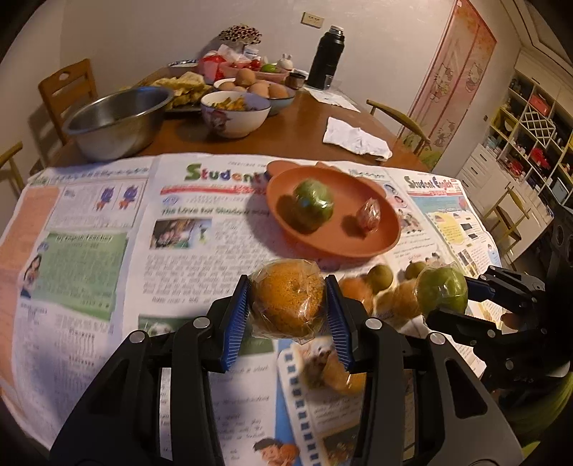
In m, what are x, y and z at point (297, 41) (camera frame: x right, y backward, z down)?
(0.058, -0.846, -0.979)

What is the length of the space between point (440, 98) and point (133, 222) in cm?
217.2

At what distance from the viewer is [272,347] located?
14.5 cm

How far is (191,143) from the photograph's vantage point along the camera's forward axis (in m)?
0.297

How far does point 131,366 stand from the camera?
0.048m

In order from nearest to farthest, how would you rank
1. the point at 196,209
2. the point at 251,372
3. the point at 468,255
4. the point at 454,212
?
1. the point at 251,372
2. the point at 196,209
3. the point at 468,255
4. the point at 454,212

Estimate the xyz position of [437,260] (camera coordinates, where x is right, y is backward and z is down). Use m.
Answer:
(0.208, -0.249, 0.044)

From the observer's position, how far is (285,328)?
9.6 centimetres

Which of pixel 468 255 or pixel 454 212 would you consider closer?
pixel 468 255

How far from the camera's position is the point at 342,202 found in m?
0.268

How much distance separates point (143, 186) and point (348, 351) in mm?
256

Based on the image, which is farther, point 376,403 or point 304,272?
point 304,272

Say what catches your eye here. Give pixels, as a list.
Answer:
- newspaper (90, 251)

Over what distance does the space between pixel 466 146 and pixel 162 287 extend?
3144mm

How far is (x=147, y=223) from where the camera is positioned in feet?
0.610

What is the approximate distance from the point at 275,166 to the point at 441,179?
1.340ft

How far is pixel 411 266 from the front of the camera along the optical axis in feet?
0.688

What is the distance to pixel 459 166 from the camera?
86.98 inches
